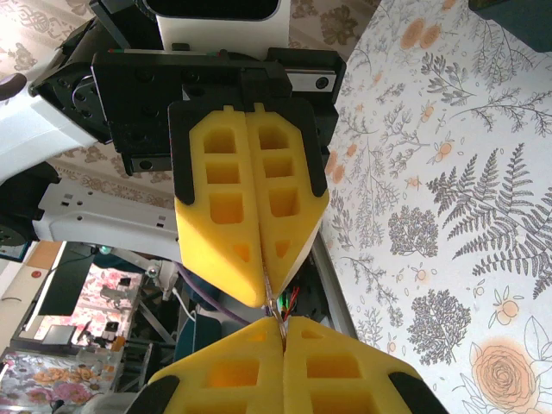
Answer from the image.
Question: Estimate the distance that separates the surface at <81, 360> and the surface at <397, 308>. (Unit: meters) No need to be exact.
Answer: 3.18 m

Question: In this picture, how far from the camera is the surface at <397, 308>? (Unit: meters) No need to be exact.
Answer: 0.32 m

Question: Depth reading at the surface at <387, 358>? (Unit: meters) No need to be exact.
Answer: 0.07 m

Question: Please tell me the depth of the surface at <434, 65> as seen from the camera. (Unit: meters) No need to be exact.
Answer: 0.37 m

